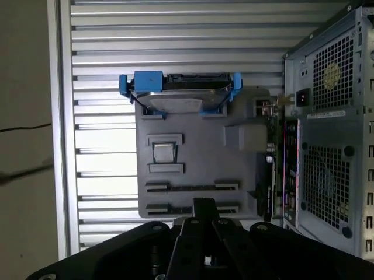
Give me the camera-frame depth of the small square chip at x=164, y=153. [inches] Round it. roughly 14 in
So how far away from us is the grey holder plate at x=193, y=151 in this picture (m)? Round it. roughly 0.37 m
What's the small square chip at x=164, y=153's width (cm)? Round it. roughly 3 cm
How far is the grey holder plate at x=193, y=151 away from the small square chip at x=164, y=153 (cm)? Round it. roughly 5 cm
